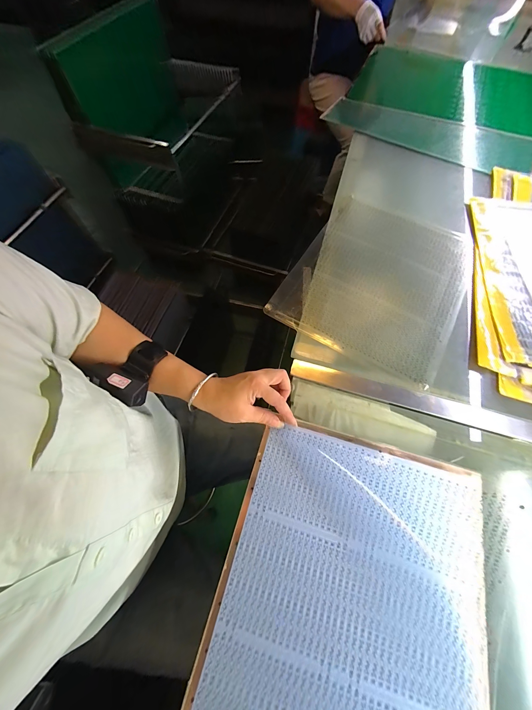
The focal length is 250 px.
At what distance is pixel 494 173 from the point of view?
24.23 inches

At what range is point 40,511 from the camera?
0.169 m

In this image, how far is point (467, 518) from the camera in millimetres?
281

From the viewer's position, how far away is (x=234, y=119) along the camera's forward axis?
1.383 meters

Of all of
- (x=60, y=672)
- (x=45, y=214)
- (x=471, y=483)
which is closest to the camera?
(x=471, y=483)

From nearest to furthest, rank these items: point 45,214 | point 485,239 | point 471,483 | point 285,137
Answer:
1. point 471,483
2. point 485,239
3. point 45,214
4. point 285,137

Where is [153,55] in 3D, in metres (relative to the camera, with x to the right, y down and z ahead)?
(-0.462, -1.226, 1.042)

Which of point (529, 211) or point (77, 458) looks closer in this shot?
point (77, 458)

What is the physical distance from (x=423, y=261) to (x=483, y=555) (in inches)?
18.74

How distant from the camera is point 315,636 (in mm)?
287

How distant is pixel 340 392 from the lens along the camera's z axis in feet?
1.332

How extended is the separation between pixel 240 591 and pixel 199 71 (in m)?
1.739

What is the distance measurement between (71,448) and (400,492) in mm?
346

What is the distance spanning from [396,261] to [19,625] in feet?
2.159

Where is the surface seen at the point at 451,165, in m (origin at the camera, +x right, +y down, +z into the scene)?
(0.475, -0.485, 0.651)

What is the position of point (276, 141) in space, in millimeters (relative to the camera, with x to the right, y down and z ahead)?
(60, -1219, 1452)

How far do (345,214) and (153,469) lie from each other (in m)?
0.611

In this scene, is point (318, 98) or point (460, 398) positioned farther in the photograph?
point (318, 98)

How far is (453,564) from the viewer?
0.286 m

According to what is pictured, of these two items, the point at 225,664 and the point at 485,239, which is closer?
the point at 225,664

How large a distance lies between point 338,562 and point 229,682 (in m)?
0.165

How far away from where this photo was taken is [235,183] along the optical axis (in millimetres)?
1386

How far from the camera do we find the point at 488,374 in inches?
16.06
